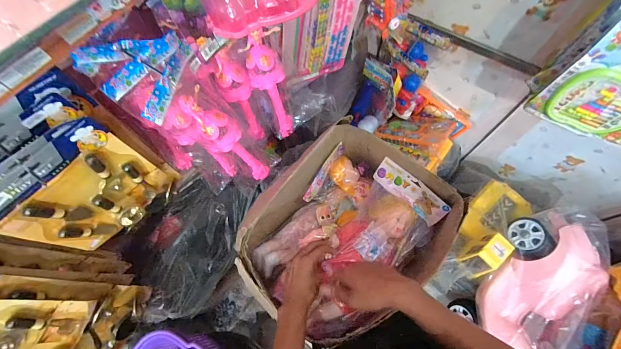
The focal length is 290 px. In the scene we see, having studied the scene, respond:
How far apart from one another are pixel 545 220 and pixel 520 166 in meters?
0.36

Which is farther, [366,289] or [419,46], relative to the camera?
[419,46]

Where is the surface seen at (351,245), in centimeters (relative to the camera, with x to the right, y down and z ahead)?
(9.2, 16.0, 64.7)

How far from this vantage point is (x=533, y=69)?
37.61 inches

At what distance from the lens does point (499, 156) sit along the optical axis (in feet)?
4.48

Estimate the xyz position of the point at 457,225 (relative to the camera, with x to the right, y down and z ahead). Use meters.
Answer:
(0.318, 0.112, 0.622)

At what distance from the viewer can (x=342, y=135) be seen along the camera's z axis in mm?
778

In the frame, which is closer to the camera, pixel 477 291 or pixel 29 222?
pixel 29 222

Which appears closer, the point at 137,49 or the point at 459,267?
the point at 137,49

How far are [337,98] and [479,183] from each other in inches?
32.68

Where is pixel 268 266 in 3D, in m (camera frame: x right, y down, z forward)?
(-0.103, 0.222, 0.696)

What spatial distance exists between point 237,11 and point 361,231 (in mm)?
526

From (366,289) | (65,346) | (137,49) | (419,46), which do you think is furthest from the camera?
(419,46)

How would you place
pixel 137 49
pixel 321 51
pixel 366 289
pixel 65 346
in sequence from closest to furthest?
pixel 366 289
pixel 137 49
pixel 65 346
pixel 321 51

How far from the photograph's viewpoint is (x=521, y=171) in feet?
4.44

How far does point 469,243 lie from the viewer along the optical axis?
1.15m

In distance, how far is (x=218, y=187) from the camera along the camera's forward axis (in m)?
0.81

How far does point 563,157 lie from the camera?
3.814ft

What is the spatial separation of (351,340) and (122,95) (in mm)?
588

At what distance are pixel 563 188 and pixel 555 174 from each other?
9.3cm

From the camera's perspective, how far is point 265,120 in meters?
0.87

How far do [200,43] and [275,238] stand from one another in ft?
1.78

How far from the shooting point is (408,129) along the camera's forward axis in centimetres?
121.6
